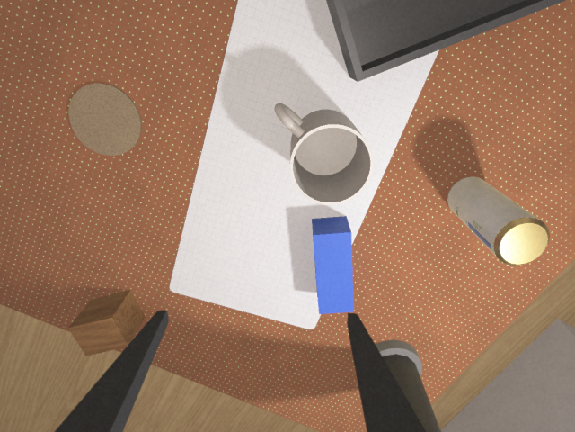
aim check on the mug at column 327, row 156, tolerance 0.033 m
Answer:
no
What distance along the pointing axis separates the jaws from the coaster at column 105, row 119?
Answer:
It's 0.364 m.
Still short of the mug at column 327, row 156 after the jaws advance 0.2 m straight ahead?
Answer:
yes
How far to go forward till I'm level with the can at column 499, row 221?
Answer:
It's 0.244 m.
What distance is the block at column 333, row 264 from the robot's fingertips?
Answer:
Around 0.365 m, I'd say.
